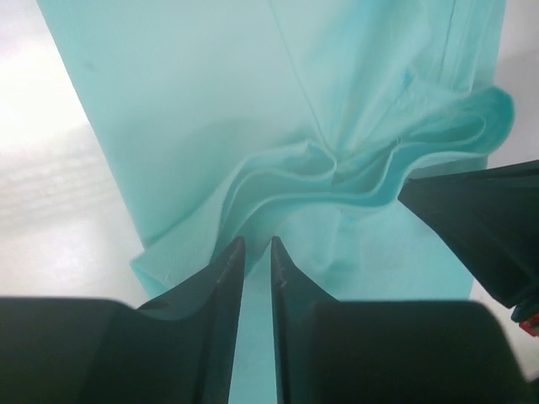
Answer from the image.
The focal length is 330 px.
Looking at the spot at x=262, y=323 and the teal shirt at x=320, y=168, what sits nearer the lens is the teal shirt at x=320, y=168.
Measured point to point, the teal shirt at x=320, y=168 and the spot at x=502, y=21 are 0.141 m apart.
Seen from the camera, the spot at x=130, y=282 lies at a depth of 0.176 m.
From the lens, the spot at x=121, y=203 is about 0.159 m away.
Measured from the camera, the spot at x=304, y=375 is 0.040 m away.
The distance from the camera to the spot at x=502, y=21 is 0.189 m.
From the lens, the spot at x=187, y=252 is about 0.156 m away.
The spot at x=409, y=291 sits 0.229 m from the camera.
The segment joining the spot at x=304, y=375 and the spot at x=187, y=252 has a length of 0.124 m.
